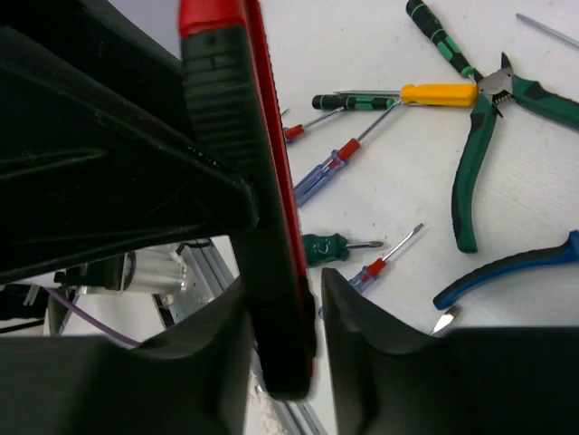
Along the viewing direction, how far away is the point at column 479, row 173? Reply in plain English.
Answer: The distance from the camera to the point at column 479, row 173 is 27.3 centimetres.
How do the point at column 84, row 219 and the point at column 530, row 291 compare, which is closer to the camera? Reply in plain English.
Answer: Measured from the camera, the closer of the point at column 84, row 219 and the point at column 530, row 291 is the point at column 84, row 219.
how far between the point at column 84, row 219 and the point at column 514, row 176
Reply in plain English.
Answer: Taking depth into account, the point at column 84, row 219 and the point at column 514, row 176 are 27.2 centimetres apart.
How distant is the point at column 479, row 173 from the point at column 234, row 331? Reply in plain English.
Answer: Going straight from the point at column 234, row 331 to the point at column 479, row 173 covers 25.5 centimetres.
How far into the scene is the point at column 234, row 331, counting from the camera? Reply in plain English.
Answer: The depth of the point at column 234, row 331 is 8.2 centimetres.
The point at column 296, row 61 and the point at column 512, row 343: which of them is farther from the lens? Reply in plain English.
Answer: Of the pair the point at column 296, row 61 and the point at column 512, row 343, the one farther out is the point at column 296, row 61.
